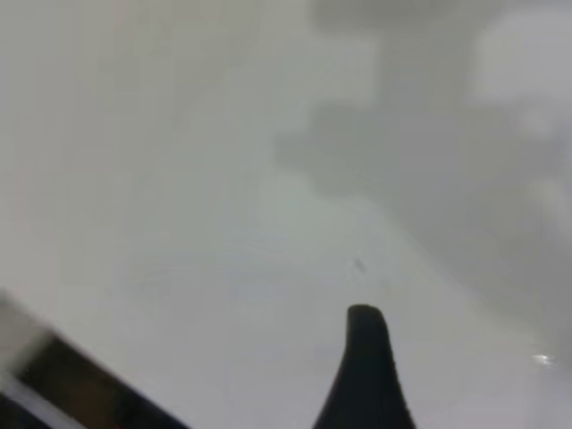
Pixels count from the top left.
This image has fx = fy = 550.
point [534, 180] distance to camera	32.5 cm
camera depth of point [380, 258]	36.7 cm
point [374, 391] camera depth	9.2 cm
distance point [534, 180] to point [244, 197]	18.1 cm
point [142, 98] compared to point [136, 307], nearer	point [142, 98]
distance from camera to point [173, 15]	33.7 cm
